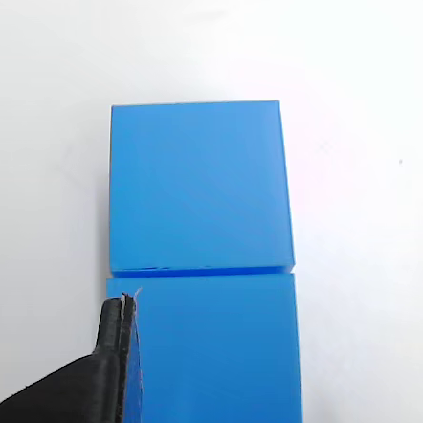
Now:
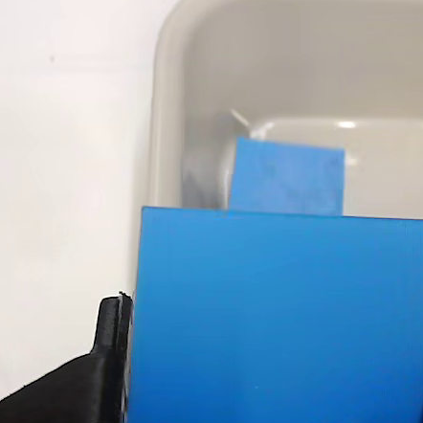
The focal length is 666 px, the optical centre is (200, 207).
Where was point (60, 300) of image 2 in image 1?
out of view
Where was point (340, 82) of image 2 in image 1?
out of view
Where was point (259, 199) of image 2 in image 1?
out of view
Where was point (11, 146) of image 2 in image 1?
out of view
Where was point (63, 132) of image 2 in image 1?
out of view
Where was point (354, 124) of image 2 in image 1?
out of view
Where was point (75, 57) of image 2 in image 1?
out of view
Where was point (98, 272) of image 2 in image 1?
out of view
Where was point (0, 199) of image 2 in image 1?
out of view
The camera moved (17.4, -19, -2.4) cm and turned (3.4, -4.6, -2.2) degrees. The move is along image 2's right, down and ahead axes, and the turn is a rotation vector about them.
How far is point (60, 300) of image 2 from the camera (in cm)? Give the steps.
Match in image 1: out of view, so can't triangulate
Estimated depth ≈ 32.0 cm
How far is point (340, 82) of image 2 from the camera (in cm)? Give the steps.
Match in image 1: out of view, so can't triangulate
Estimated depth ≈ 32.8 cm
